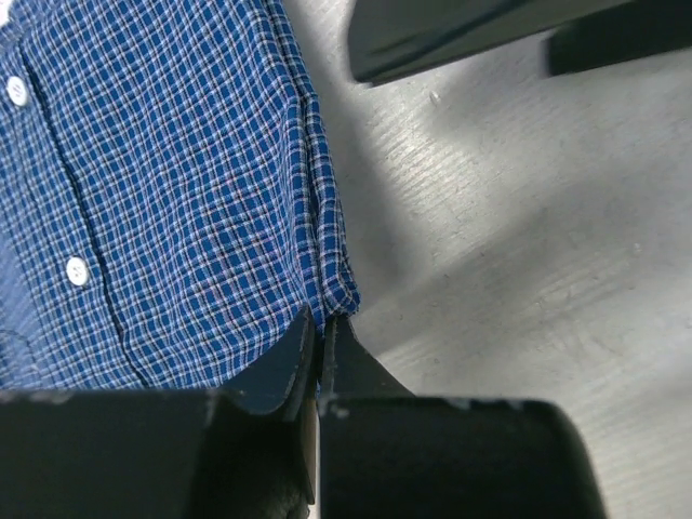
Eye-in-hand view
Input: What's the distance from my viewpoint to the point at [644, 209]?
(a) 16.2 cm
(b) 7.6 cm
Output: a
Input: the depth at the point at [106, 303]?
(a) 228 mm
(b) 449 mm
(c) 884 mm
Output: a
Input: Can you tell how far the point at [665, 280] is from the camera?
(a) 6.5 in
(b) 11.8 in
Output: a
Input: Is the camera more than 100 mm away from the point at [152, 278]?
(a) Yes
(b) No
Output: a
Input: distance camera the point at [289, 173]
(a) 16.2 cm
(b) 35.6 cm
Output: a
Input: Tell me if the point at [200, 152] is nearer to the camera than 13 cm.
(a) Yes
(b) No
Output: b
